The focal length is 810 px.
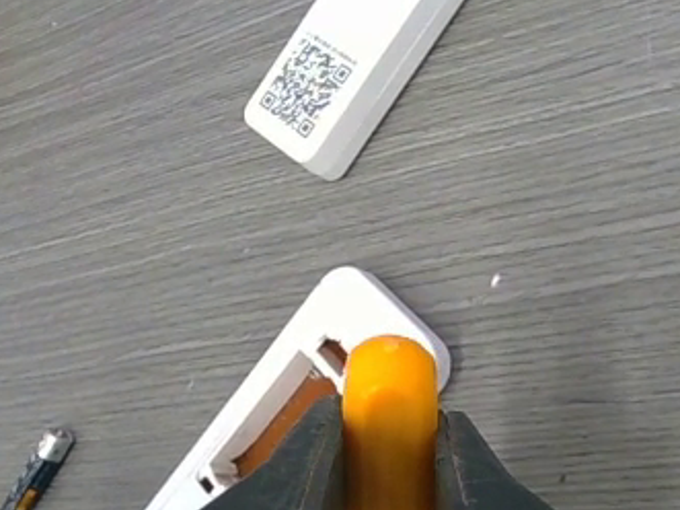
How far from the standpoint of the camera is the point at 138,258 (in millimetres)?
305

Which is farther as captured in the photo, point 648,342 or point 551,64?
point 551,64

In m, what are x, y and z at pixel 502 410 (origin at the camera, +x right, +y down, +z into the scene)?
(0.044, 0.042, 0.213)

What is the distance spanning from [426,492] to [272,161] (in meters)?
0.174

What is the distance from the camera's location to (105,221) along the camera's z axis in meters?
0.321

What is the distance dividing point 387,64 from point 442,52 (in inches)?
0.83

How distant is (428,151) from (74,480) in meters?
0.173

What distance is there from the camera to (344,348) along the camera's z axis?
22.1 centimetres

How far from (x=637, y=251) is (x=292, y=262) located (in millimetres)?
111

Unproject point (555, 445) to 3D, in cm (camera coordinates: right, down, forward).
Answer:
(5.6, 4.9, 20.2)

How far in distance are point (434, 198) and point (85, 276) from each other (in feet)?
0.489

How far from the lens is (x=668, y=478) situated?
0.608 feet

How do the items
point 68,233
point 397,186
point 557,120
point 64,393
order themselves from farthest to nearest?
point 68,233 > point 64,393 > point 397,186 > point 557,120

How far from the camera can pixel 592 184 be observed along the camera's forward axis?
0.713 ft

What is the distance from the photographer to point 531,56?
23.9 cm

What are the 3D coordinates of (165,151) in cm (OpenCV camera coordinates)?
(-6.5, -3.8, 31.3)

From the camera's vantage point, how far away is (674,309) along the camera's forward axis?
0.196 meters

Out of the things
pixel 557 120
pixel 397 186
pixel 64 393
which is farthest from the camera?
pixel 64 393

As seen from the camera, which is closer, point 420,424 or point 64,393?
point 420,424

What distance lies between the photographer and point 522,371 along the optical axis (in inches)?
8.39

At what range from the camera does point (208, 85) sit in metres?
0.310

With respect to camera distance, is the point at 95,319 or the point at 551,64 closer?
the point at 551,64

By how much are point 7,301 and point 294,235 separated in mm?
144
